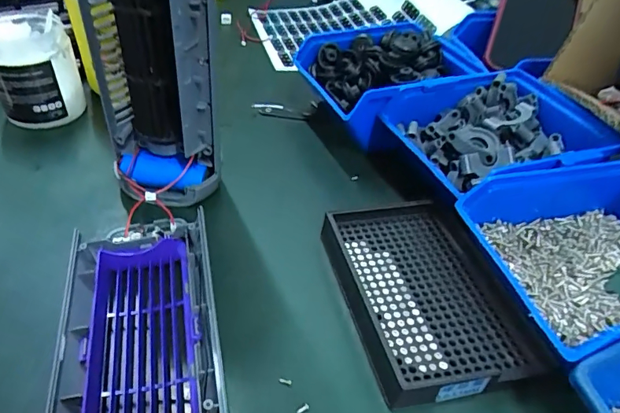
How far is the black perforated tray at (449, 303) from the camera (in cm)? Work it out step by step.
Endpoints: (397, 205), (471, 396)
True span ≈ 13.0 cm
Apparent span = √((471 - 397)² + (396 - 205)²) = 205 px
Focal length ≈ 450 px
Distance from the camera = focal length · true span / apparent span = 450 · 13.0 / 205 = 28.5 cm
